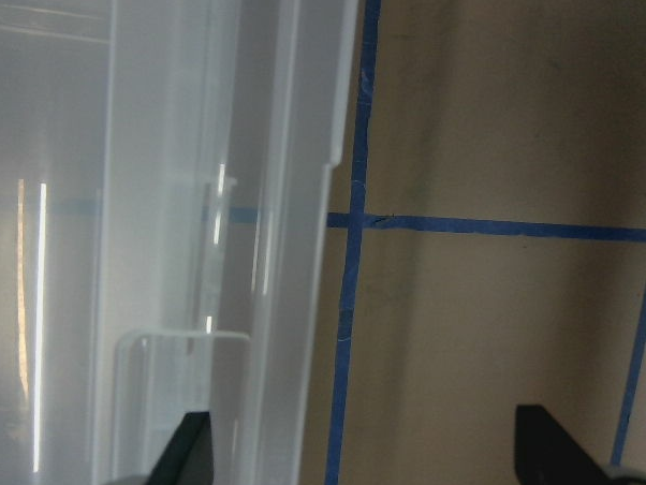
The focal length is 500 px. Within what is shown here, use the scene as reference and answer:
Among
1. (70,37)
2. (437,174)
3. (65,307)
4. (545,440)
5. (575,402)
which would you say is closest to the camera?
(545,440)

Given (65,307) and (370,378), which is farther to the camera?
(370,378)

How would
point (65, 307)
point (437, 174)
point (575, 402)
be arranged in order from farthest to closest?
1. point (575, 402)
2. point (437, 174)
3. point (65, 307)

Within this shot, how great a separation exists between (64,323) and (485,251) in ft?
0.922

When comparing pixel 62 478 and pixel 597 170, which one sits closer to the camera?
pixel 62 478

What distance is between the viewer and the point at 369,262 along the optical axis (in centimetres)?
34.3

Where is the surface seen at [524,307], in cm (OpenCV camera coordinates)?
(14.9, 4.8, 37.0)

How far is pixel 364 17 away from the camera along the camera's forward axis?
0.313 m

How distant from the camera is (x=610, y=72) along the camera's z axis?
1.136 ft

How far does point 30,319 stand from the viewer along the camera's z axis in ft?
0.982

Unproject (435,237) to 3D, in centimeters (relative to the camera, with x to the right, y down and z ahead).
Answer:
(7.8, -0.3, 34.8)

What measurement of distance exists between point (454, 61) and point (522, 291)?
17.1 cm

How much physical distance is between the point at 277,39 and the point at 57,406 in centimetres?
26.7

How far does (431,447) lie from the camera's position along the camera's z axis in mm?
379

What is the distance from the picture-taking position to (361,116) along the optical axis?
324 mm

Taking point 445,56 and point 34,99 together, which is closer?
point 34,99

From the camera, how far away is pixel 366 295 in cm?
34.8

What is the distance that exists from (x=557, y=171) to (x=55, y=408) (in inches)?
14.59

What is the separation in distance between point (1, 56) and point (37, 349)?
0.558 ft

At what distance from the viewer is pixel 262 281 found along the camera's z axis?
1.093 ft

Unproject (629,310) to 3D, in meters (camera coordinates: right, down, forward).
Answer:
(0.237, 0.053, 0.385)

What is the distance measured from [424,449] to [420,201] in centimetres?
18.8

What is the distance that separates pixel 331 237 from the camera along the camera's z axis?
1.103ft
